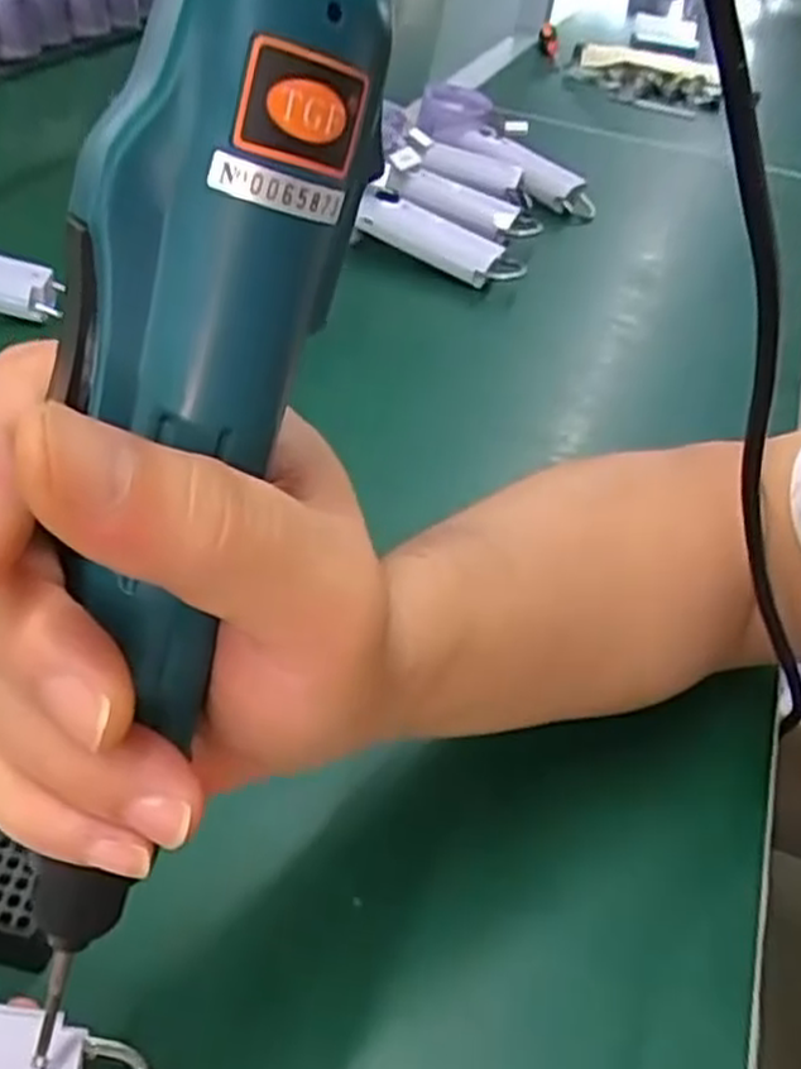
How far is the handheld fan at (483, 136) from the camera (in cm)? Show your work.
Edge pixels: (422, 100), (595, 211)
Actual span ~ 18.6 cm
Span in pixels = sqrt((595 - 422)**2 + (211 - 100)**2) = 206 px
Focal length ~ 920 px
Distance from the camera = focal length * actual span / span in pixels = 920 * 18.6 / 206 = 83.1 cm
